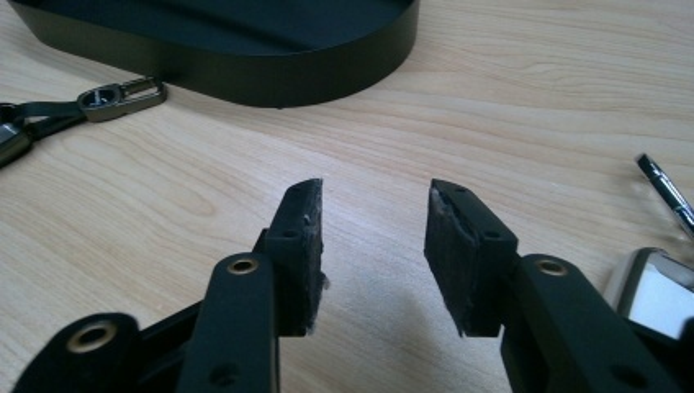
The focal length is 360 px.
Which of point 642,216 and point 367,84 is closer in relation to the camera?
point 642,216

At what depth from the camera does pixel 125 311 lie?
0.406 ft

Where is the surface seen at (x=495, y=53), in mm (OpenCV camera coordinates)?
(86, -82, 204)

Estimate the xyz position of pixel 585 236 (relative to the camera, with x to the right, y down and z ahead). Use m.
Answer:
(0.089, 0.015, 0.131)

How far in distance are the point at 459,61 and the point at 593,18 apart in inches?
3.89

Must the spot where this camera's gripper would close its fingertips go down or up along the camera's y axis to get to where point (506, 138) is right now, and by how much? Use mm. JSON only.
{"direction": "up", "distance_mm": 33}

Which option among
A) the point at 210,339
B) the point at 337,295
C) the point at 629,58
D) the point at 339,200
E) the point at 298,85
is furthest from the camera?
the point at 629,58

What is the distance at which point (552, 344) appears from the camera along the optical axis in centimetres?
5.5

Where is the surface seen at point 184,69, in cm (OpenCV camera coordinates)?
(-8.5, -6.6, 18.6)

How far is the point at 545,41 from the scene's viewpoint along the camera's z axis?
0.681 ft

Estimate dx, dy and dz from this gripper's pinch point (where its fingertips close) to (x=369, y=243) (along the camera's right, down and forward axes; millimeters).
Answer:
(0, 11, 22)

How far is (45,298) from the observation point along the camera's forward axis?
12.9 centimetres

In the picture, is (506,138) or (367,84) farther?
(367,84)

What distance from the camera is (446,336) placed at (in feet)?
0.371

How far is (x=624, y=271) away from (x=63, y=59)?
0.311 meters

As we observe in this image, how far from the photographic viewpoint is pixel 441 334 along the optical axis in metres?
0.114

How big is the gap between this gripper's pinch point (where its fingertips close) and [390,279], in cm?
2.7

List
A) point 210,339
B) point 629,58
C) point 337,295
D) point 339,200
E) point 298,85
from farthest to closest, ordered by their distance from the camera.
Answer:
point 629,58 > point 298,85 > point 339,200 > point 337,295 > point 210,339

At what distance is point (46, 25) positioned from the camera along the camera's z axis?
8.56 inches

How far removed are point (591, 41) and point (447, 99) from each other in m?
0.103

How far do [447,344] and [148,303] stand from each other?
0.339 feet

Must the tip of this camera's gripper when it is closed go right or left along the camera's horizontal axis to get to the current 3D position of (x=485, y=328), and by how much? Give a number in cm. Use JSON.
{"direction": "right", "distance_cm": 2.1}

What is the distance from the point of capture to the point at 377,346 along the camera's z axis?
0.369 feet

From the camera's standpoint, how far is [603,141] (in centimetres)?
15.9

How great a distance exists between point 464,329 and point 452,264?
0.048ft

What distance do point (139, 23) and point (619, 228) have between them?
0.299 metres

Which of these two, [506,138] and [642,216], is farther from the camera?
[506,138]
